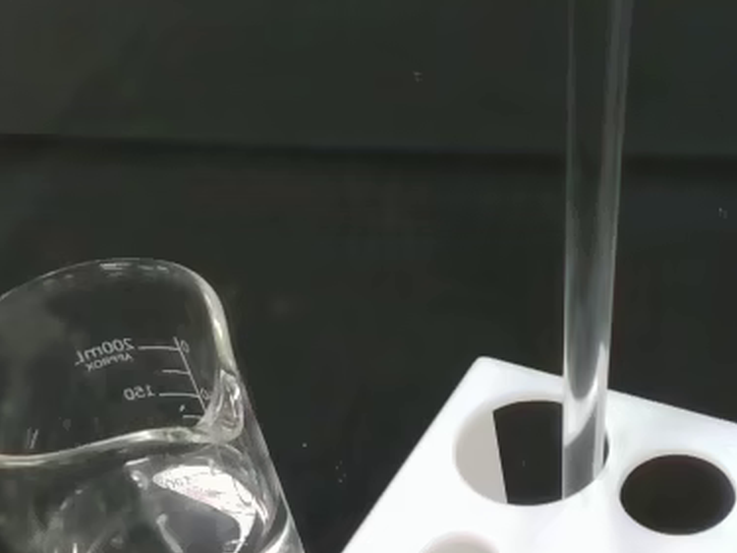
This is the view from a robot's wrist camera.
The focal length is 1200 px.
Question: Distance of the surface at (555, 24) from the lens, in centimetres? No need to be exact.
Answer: 56

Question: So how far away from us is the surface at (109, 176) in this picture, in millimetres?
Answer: 523

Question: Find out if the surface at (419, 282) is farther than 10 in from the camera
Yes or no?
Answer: yes

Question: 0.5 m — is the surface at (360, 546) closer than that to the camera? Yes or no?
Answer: yes

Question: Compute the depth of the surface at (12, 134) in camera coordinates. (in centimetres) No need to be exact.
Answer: 56

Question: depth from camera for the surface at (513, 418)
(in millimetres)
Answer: 255

